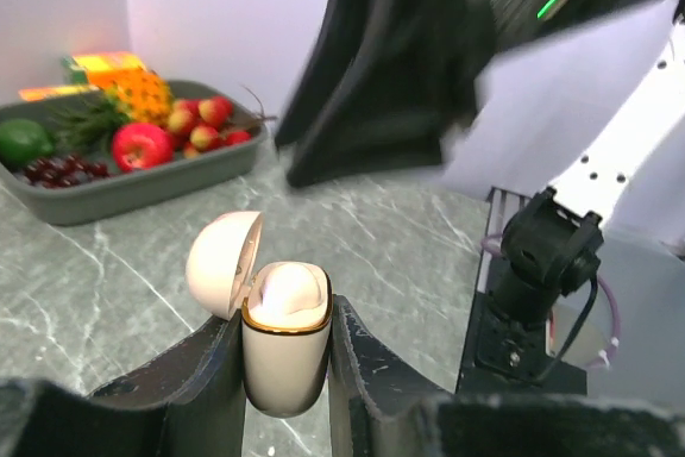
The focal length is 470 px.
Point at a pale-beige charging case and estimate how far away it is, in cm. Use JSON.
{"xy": [284, 352], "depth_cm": 10.7}
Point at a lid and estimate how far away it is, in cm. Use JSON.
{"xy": [224, 251], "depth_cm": 11.0}
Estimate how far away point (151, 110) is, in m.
0.677
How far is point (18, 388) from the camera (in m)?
0.036
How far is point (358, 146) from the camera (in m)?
0.214
